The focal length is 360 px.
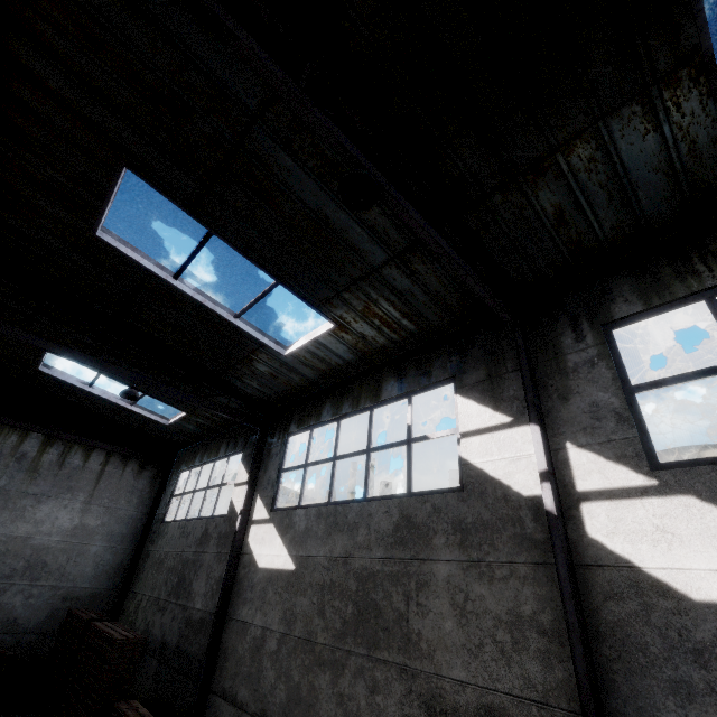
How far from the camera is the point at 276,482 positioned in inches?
376

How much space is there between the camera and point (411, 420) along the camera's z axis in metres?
7.12

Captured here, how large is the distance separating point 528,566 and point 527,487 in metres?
0.96

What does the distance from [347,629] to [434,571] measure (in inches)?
78.5

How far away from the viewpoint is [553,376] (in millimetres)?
5348

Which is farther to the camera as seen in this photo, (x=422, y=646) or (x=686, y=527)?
(x=422, y=646)

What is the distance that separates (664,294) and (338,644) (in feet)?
23.9

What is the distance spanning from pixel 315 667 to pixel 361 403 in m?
4.86

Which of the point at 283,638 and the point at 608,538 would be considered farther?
the point at 283,638

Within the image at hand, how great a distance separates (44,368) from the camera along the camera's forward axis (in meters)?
11.8

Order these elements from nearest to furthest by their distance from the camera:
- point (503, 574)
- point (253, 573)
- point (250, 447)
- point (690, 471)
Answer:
point (690, 471) → point (503, 574) → point (253, 573) → point (250, 447)

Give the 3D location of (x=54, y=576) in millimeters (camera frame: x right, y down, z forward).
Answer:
(-10639, 7621, 12539)

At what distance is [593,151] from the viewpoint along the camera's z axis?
4.34 meters

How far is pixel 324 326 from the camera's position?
7.93 meters

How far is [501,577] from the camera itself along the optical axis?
471cm

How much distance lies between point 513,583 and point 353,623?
2.96 metres

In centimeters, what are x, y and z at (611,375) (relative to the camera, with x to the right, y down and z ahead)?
(338, 23, 479)

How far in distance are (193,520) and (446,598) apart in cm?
1012

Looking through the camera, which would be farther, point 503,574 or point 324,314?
point 324,314

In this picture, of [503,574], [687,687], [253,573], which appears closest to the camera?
[687,687]

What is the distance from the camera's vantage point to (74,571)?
12930 mm

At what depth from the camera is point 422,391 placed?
7.21 meters

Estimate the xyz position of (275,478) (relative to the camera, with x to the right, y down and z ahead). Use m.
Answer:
(-2.25, 3.24, 9.65)
